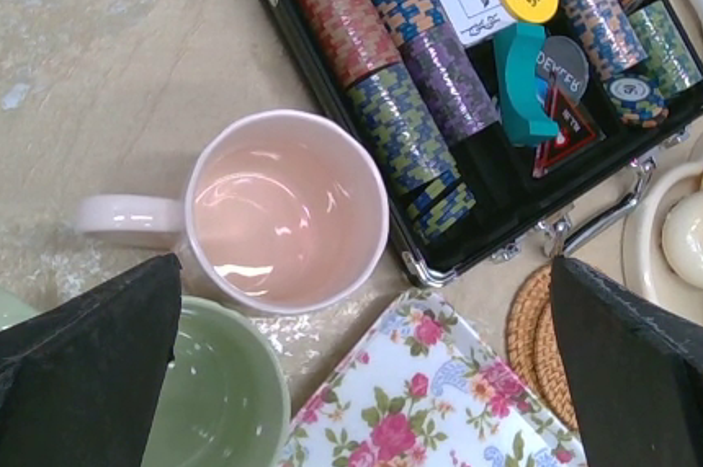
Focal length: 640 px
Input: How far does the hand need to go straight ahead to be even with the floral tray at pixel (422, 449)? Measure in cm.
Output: 3.7
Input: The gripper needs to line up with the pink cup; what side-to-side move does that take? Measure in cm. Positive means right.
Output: -5.6
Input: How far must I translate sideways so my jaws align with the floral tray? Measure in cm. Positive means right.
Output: 2.2
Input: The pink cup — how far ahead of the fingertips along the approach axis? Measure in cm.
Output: 12.4
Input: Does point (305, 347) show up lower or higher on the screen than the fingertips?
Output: lower
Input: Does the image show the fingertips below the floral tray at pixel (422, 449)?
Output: no
